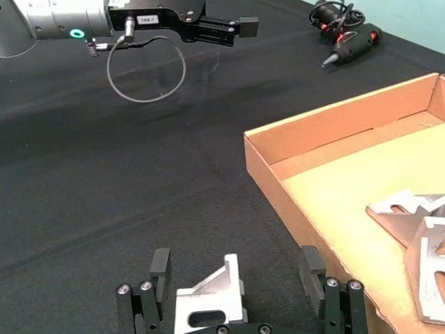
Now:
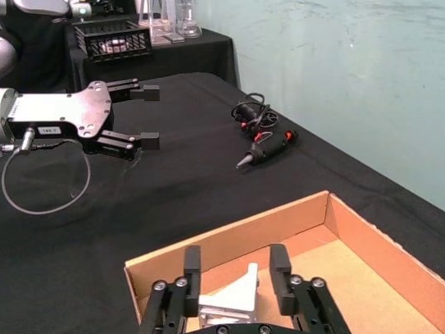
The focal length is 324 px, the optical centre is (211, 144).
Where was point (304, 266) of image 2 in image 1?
[412, 145]
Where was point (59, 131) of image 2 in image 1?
[157, 20]
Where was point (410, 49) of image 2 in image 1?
out of view
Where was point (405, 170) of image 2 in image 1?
out of view
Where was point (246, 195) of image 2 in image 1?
[336, 90]
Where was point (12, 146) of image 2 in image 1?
[106, 43]
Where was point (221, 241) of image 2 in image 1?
[331, 119]
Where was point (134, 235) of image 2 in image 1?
[232, 124]
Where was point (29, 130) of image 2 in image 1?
[130, 19]
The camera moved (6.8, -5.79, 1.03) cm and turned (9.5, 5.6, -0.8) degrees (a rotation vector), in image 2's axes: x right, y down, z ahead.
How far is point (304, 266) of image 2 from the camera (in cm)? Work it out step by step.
Same point in image 1: (412, 145)
Lens distortion: small
Without the rotation = (412, 145) rotated by (-9.5, -5.6, 0.8) degrees = (373, 200)
Disparity in x = 373 - 304 = 69 px
Pixels from centre = 373 - 211 = 162 px
Depth = (focal length * move right - pixels from centre * move ahead) / disparity = (324 * 6.8 - 162 * 1.03) / 69 = (2203.2 - 166.86) / 69 = 2036.34 / 69 = 29.5 cm
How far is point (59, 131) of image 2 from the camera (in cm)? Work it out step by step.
Same point in image 1: (157, 20)
Lens distortion: small
Without the rotation = (157, 20) rotated by (-9.5, -5.6, 0.8) degrees = (129, 76)
Disparity in x = 129 - 59 = 70 px
Pixels from centre = 129 - 211 = -82 px
Depth = (focal length * move right - pixels from centre * move ahead) / disparity = (324 * 6.8 - (-82) * 1.03) / 70 = (2203.2 - (-84.46)) / 70 = 2287.66 / 70 = 32.7 cm
